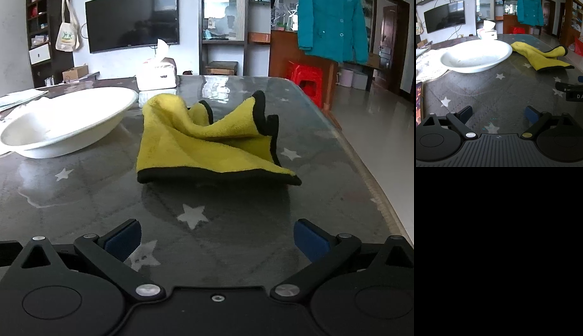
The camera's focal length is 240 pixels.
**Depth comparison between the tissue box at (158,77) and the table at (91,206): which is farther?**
tissue box

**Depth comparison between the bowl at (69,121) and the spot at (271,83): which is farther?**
spot at (271,83)

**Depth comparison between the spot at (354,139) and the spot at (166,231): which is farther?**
spot at (354,139)

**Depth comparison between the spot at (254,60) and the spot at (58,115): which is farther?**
spot at (254,60)

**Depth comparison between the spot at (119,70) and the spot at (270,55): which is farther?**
spot at (119,70)

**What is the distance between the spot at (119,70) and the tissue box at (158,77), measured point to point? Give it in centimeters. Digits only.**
234.2

